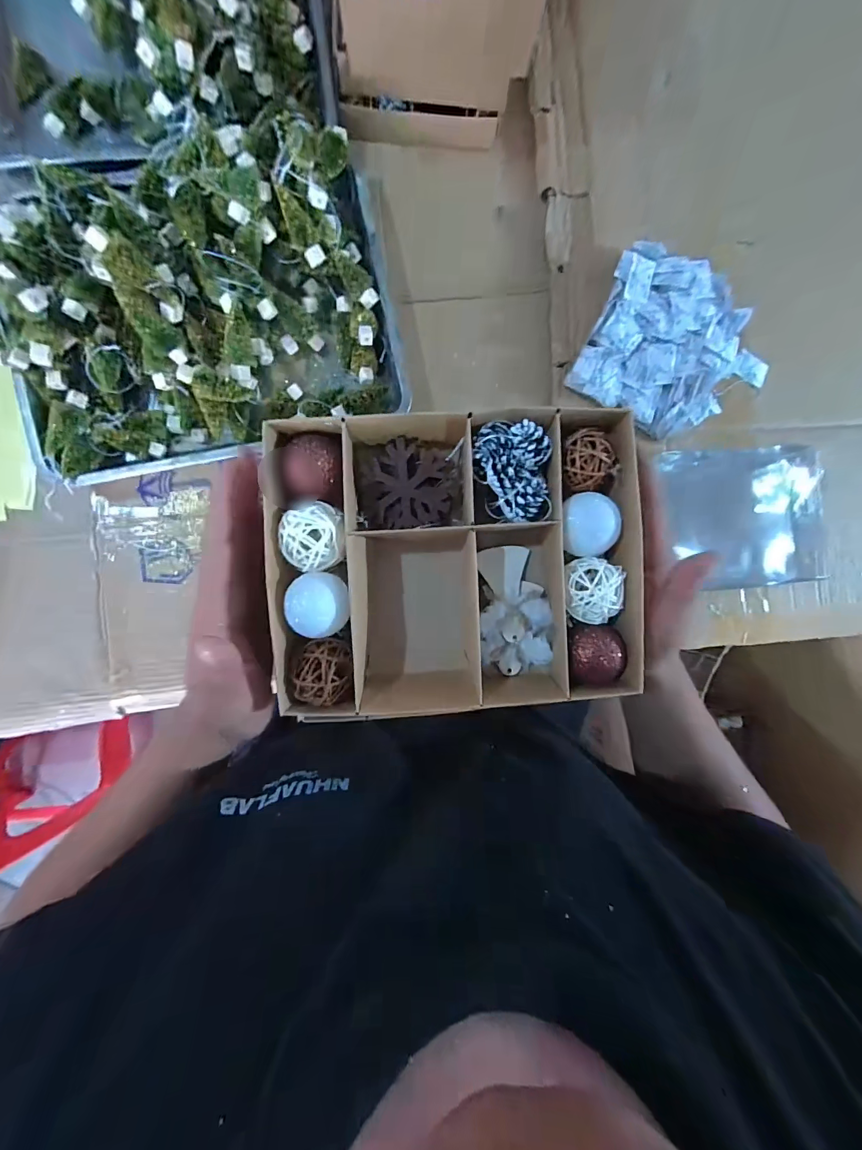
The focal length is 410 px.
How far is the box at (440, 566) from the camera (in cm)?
25.2
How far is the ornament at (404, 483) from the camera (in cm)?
25.1
